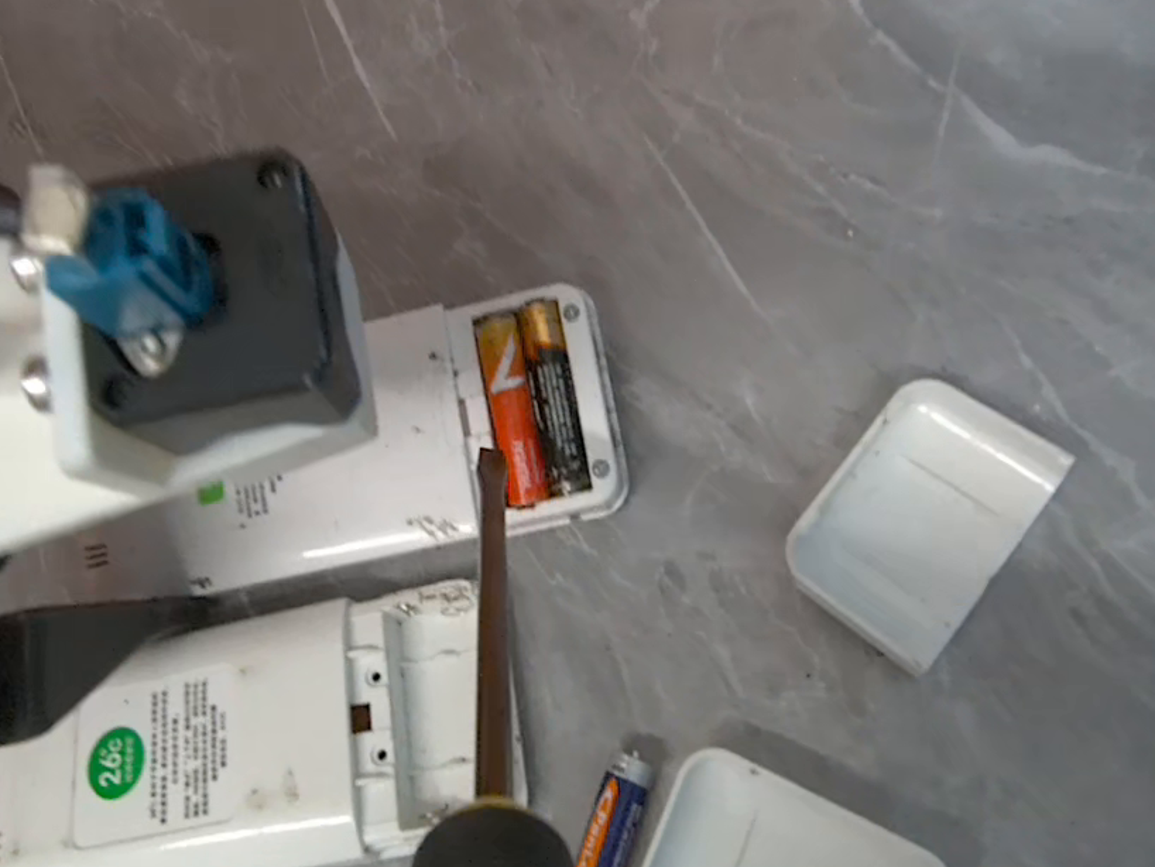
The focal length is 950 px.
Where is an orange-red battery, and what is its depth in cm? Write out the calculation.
Position in the image: (501, 350)
Edge pixels: (493, 313), (531, 505)
Size in the image = sqrt((531 - 493)^2 + (505 - 313)^2) = 196 px
Real size ≈ 4.5 cm
Depth = focal length * real size / size in the image = 950 * 4.5 / 196 = 21.8 cm
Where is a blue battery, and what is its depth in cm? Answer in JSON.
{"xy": [624, 785], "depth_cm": 19.9}
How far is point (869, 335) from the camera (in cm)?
23.5
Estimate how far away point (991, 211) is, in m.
0.24
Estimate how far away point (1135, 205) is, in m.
0.23
